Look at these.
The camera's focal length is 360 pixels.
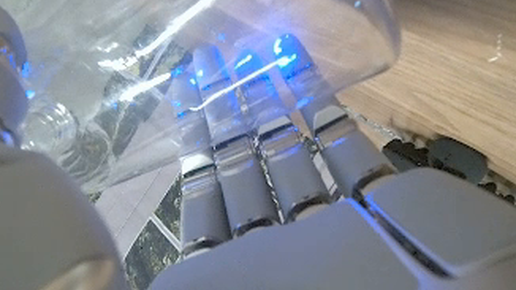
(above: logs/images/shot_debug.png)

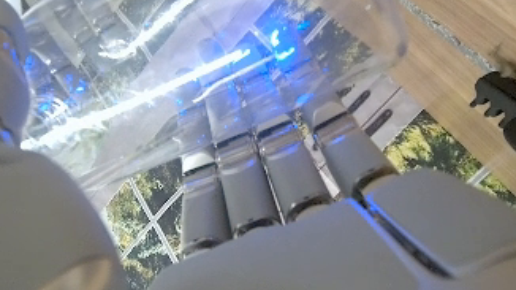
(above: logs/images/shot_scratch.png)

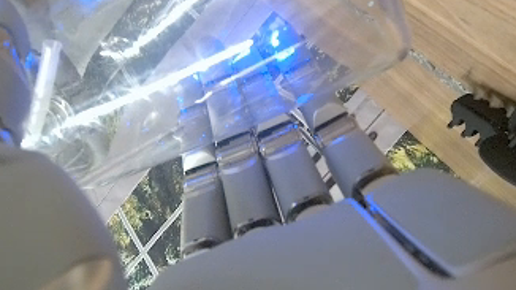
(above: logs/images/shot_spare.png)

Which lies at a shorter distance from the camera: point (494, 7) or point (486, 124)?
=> Point (494, 7) sits closer.
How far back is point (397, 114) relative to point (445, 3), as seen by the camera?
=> Looks like 0.312 metres.
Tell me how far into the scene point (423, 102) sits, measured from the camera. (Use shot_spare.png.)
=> Depth: 0.402 metres.
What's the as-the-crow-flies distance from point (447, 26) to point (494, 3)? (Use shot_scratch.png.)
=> Around 0.069 metres, point to point.
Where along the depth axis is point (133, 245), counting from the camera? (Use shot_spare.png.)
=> Around 0.718 metres.
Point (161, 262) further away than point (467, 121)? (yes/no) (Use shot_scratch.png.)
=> yes
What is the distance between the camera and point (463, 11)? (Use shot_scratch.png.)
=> Depth: 0.258 metres.
